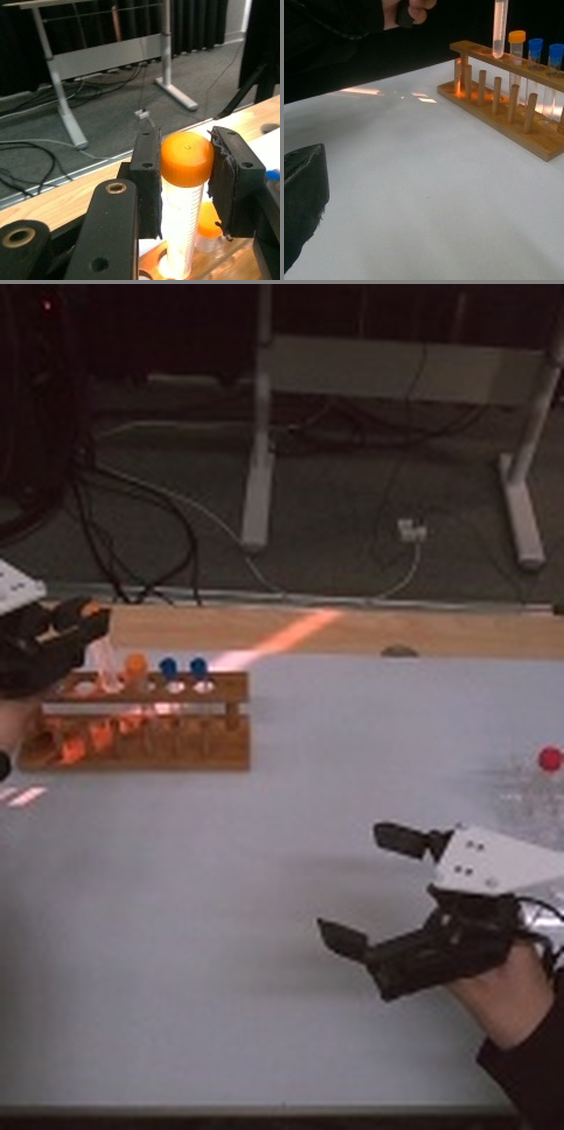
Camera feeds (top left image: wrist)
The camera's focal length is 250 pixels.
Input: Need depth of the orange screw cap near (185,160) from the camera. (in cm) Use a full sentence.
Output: The camera sees the orange screw cap near (185,160) at a depth of 8.8 centimetres.
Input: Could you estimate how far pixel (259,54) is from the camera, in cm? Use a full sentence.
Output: The distance from the camera to pixel (259,54) is 138.4 centimetres.
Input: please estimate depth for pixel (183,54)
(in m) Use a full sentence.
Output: Seen from the camera, pixel (183,54) lies at a depth of 2.426 metres.
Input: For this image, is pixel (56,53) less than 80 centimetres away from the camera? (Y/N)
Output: N
